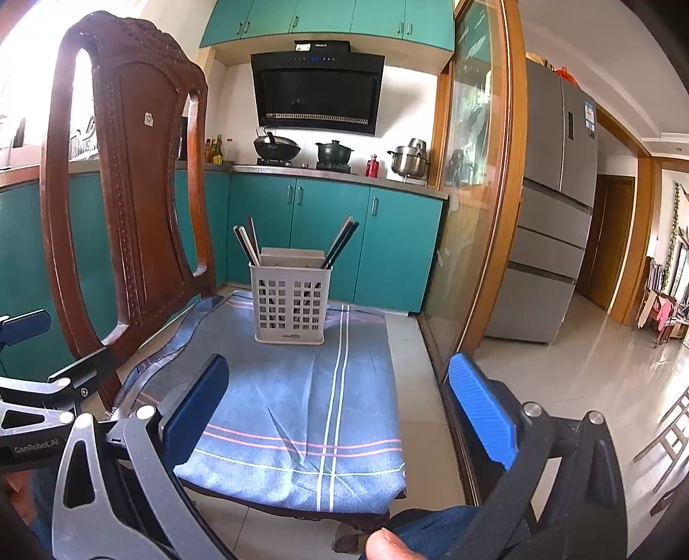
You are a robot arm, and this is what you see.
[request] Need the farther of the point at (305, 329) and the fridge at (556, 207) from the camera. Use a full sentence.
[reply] Of the point at (305, 329) and the fridge at (556, 207), the more distant from the viewpoint is the fridge at (556, 207).
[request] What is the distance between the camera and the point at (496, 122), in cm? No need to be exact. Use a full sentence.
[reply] In this image, the depth of the point at (496, 122) is roughly 76 centimeters.
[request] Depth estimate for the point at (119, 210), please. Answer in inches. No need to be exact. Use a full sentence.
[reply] The estimated depth of the point at (119, 210) from the camera is 10 inches.
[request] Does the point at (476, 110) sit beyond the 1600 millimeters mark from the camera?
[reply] No
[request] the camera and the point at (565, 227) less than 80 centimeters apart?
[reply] No
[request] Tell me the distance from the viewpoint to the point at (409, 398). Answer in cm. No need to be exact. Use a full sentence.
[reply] The point at (409, 398) lies at roughly 96 centimeters from the camera.
